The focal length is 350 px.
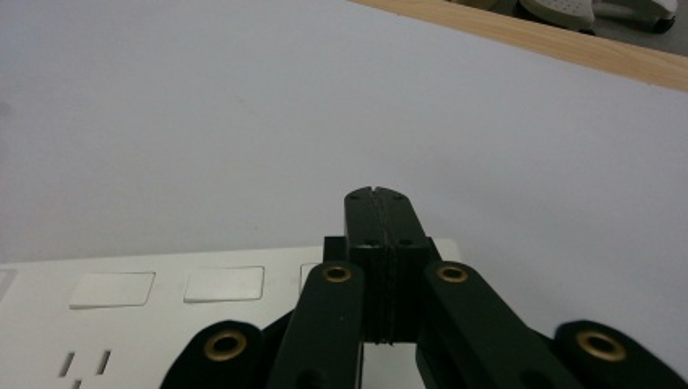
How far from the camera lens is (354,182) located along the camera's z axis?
0.646 ft

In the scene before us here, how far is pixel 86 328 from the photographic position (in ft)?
0.414

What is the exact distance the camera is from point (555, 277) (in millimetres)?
155

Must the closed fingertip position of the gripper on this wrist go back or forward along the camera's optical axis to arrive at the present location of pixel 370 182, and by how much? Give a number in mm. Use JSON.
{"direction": "forward", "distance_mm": 84}

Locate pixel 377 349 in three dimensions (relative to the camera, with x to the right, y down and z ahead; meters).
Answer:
(0.009, 0.043, 0.098)

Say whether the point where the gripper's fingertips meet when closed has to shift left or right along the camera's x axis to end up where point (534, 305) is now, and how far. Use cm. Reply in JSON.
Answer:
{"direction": "right", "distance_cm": 7.2}

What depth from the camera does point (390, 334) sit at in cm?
8.0

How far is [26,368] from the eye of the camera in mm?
118

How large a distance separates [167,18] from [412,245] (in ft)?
1.234

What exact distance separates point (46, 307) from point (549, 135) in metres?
0.263

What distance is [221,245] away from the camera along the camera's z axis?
0.572 feet

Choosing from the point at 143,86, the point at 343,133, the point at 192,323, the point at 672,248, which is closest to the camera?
the point at 192,323

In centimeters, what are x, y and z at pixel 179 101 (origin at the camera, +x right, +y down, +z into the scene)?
(-11.9, -6.7, 25.5)

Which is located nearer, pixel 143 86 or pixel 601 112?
pixel 601 112

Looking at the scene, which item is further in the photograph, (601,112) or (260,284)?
(601,112)

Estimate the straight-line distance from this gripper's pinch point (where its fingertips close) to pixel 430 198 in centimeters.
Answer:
8.4

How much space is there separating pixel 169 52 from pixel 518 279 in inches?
12.37

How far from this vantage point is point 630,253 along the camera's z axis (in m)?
0.161

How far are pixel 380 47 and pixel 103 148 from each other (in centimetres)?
21.6

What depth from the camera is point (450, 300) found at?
0.063m

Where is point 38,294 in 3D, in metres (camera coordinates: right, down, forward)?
(-0.118, 0.039, 0.136)

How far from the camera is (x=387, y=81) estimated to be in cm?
25.8

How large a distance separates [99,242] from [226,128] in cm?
9.9

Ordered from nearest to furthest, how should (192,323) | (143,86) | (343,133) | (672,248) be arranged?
(192,323), (672,248), (343,133), (143,86)

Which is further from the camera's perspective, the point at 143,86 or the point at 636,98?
the point at 143,86

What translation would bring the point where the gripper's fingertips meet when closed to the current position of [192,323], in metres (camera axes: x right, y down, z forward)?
(-0.063, 0.040, 0.013)

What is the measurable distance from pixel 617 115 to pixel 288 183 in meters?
0.211
